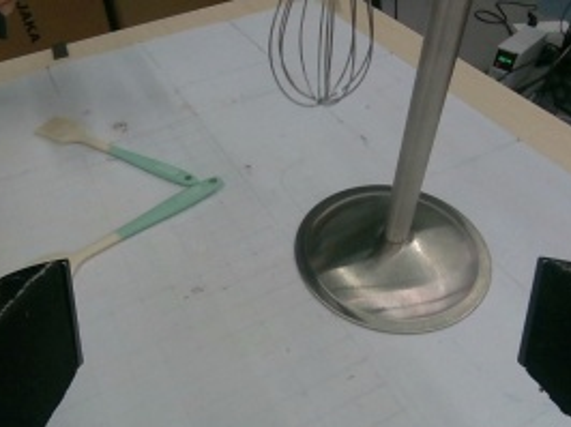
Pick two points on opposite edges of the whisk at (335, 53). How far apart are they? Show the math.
Real size: about 12.5 cm
Endpoints: (269, 53), (372, 53)
Size in pixels = 372 - 269 = 103 px
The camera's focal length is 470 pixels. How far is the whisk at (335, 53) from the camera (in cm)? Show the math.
Distance from the camera = focal length * real size / size in pixels = 470 * 12.5 / 103 = 57.0 cm
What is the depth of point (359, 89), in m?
0.51
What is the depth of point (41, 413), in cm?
7.9
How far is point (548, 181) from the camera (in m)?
0.40
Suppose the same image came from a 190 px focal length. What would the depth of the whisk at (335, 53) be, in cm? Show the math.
Distance from the camera = focal length * real size / size in pixels = 190 * 12.5 / 103 = 23.1 cm
